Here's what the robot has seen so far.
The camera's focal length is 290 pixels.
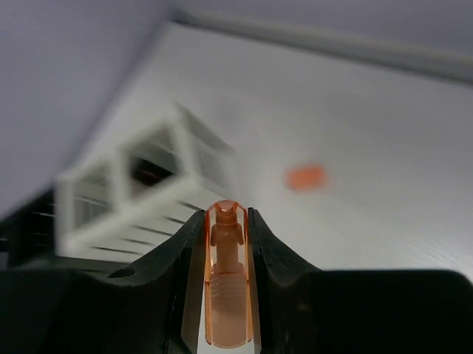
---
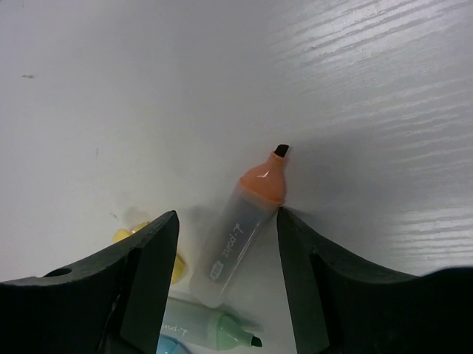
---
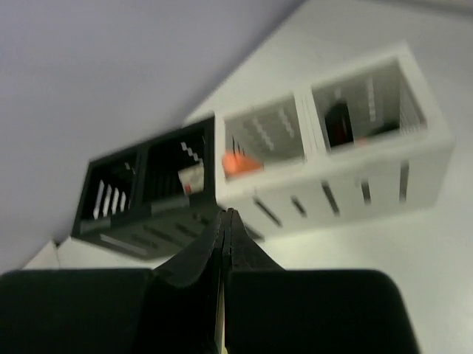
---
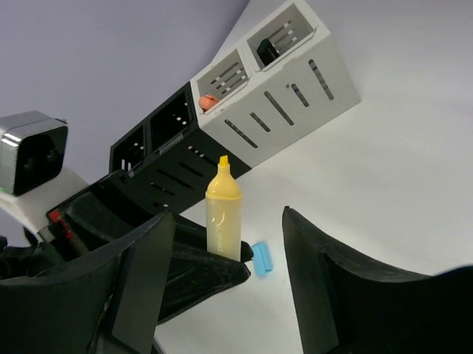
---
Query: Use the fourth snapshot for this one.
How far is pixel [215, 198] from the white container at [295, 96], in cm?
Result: around 23.9 centimeters
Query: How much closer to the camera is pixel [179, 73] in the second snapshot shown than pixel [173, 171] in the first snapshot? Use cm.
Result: 20.6 centimeters
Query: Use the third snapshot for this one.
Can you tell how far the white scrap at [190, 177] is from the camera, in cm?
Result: around 35.5 centimeters
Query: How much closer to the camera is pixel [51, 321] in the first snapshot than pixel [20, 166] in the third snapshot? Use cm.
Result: 41.9 centimeters
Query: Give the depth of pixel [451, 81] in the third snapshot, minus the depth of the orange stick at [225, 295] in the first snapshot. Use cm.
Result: 20.6 centimeters
